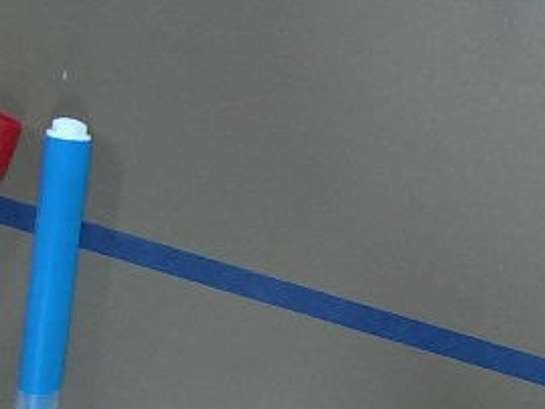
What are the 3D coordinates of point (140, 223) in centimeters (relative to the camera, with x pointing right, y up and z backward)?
(-4.7, -0.7, -34.4)

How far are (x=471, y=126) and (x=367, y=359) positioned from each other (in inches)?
3.63

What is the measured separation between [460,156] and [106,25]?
0.433 ft

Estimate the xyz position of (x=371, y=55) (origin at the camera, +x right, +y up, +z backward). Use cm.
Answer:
(3.4, 5.2, -32.3)

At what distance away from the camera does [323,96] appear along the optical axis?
1.074ft

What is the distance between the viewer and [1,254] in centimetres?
35.4

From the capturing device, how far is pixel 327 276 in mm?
336

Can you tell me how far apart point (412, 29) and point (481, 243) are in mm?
79

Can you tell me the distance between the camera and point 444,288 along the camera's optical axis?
0.330 meters

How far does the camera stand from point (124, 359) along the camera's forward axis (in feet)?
1.156

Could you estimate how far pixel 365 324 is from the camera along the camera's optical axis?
336mm

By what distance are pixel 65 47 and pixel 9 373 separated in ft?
0.400

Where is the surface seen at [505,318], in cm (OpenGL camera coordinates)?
(8.3, -4.1, -32.9)

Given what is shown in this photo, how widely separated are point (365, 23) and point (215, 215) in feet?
0.283

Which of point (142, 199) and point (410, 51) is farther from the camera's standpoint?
point (142, 199)

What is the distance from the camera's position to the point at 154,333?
349 millimetres

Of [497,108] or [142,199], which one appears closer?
[497,108]

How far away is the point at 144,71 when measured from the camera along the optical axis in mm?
336

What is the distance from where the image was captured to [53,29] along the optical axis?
0.339m

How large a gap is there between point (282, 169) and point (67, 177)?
7.4cm

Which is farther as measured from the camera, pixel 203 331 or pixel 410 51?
pixel 203 331
